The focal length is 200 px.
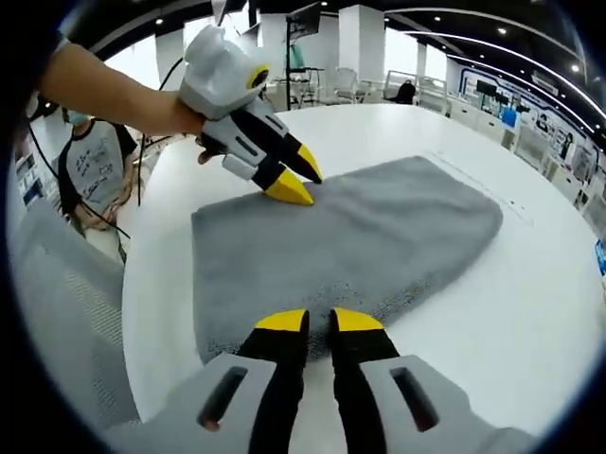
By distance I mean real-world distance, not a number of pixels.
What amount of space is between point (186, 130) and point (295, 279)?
0.17 meters

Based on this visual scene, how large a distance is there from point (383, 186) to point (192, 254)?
0.811ft

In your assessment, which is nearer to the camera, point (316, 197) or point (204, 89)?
point (204, 89)

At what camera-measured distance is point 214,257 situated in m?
0.17

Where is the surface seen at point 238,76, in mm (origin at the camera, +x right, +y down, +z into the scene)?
(-62, -119, 124)

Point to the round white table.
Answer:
(530, 303)

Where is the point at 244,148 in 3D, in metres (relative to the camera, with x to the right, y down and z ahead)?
(-0.064, -0.068, 0.172)

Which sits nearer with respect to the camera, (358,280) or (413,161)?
(358,280)

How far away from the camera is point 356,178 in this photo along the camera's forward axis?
0.27 m

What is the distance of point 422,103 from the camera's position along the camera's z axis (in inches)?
88.42

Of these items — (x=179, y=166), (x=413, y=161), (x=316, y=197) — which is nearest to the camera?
(x=316, y=197)

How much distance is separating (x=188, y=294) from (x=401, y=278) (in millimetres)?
193

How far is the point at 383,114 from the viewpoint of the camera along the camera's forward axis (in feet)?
2.02

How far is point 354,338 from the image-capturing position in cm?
7.8

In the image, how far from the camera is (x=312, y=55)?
11.364 feet

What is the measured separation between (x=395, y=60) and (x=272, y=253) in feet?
19.95

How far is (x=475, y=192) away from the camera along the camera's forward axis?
0.24 m

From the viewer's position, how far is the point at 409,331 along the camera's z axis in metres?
0.13
